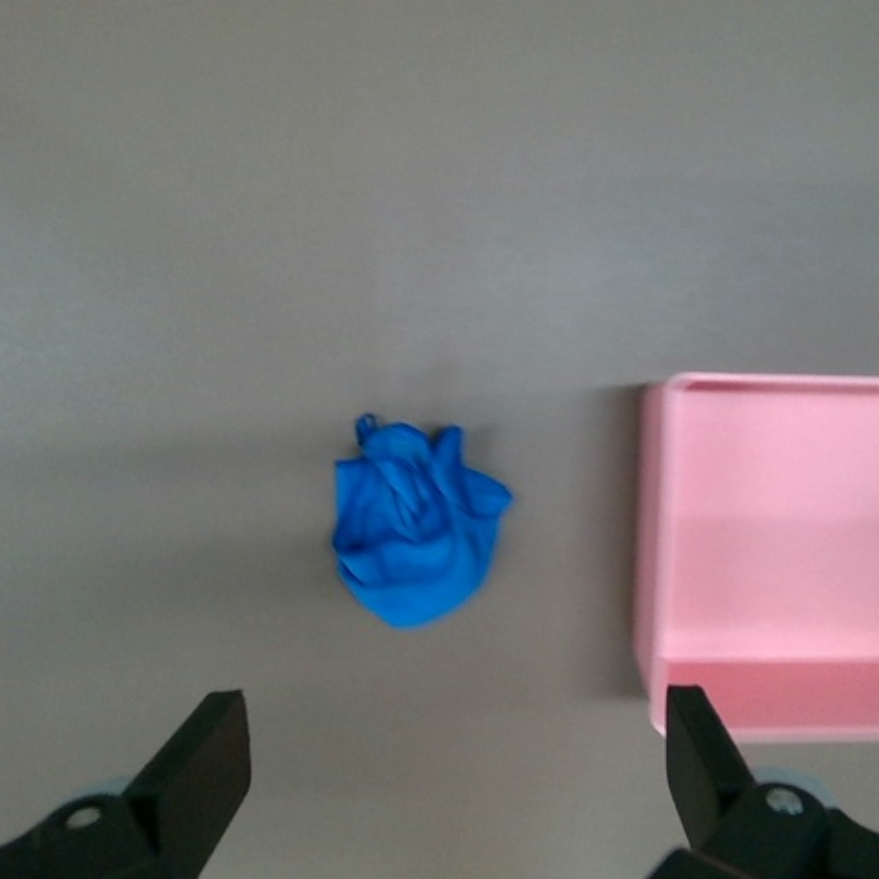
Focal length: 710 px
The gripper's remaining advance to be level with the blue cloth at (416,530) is 13.3 in.
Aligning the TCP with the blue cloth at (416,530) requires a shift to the left.
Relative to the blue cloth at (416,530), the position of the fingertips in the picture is lower.
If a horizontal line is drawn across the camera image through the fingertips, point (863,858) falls below it.
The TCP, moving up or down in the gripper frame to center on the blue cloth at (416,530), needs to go 1.7 in down.
